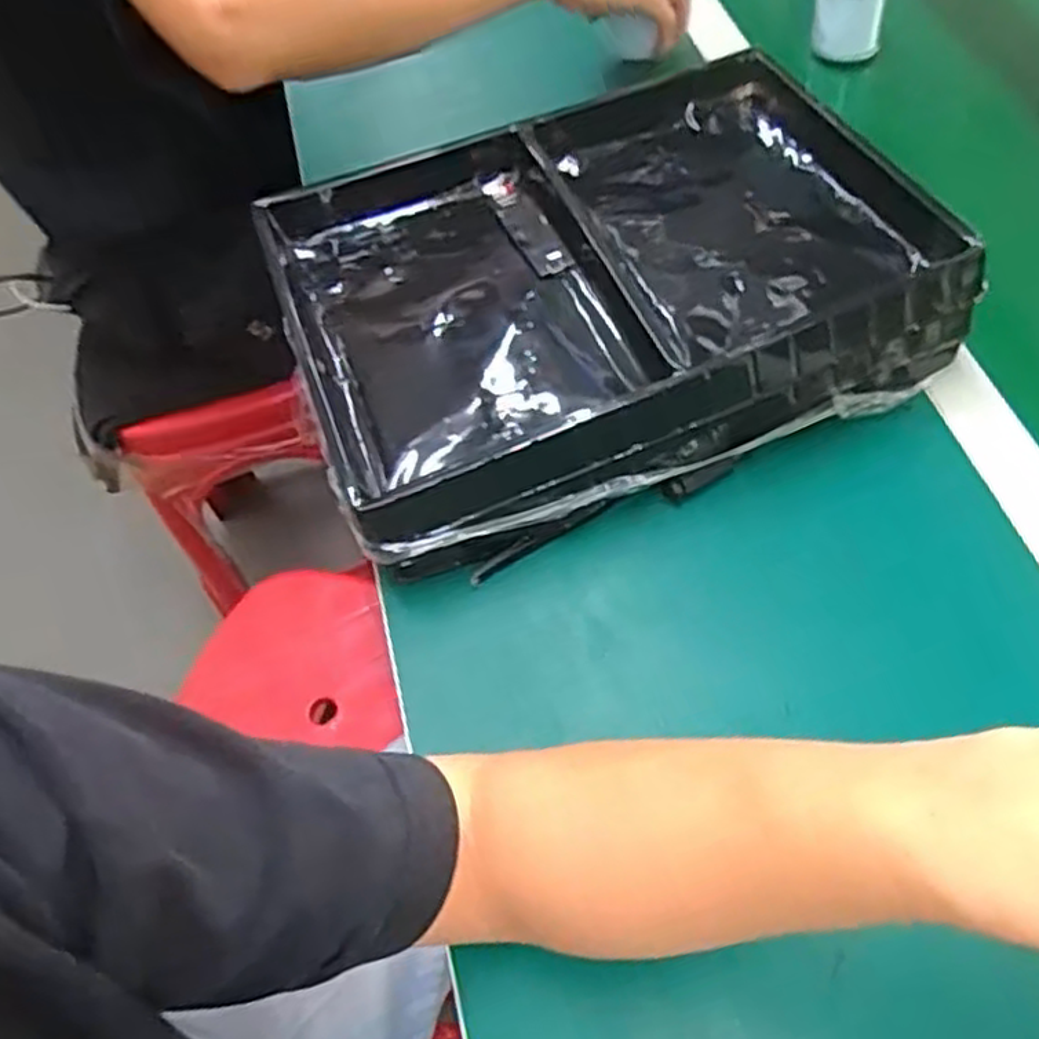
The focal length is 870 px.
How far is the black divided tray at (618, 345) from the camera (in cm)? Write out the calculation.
Opposite edges: (323, 453), (984, 245)
Real span ≈ 43.8 cm
Span in the image = sqrt((984 - 323)^2 + (453 - 245)^2) = 693 px
Distance = focal length * real span / span in the image = 870 * 43.8 / 693 = 55.0 cm
